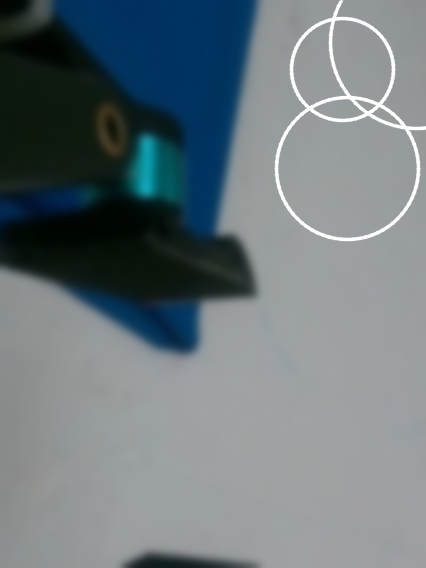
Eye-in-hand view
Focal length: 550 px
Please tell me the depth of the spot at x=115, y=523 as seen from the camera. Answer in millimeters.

185

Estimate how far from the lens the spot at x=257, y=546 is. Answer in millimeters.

229

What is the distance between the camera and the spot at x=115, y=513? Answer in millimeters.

187

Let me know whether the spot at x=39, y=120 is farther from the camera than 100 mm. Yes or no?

no

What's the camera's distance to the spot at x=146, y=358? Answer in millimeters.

218

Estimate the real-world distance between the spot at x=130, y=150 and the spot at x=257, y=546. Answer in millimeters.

204

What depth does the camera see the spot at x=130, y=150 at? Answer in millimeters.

77

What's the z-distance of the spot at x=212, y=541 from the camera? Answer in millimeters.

213

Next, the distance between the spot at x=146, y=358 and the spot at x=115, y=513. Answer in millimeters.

61

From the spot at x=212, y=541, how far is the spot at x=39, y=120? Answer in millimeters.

195

